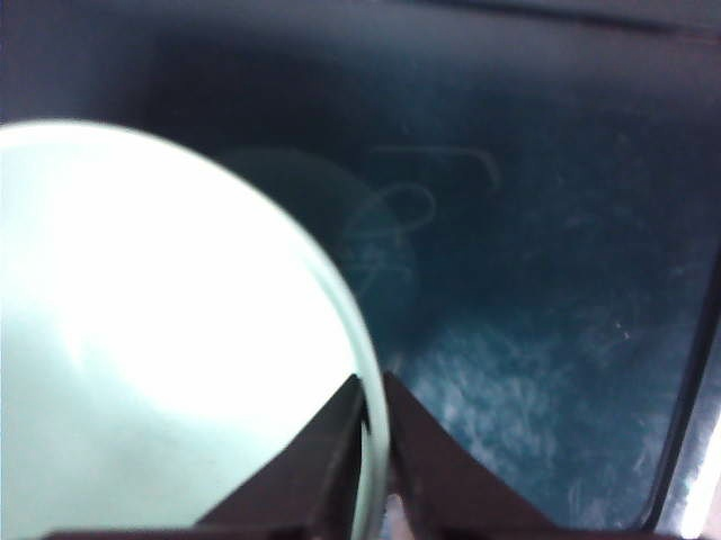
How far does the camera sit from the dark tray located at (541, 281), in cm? approximately 13.7 centimetres
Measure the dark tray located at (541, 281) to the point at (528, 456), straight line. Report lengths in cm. approximately 5.1 centimetres
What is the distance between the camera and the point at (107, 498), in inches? approximately 5.5 inches
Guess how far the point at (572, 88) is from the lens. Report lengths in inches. approximately 5.0 inches
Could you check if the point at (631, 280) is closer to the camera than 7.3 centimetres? no
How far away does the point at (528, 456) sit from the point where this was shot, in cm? approximately 14.5 centimetres
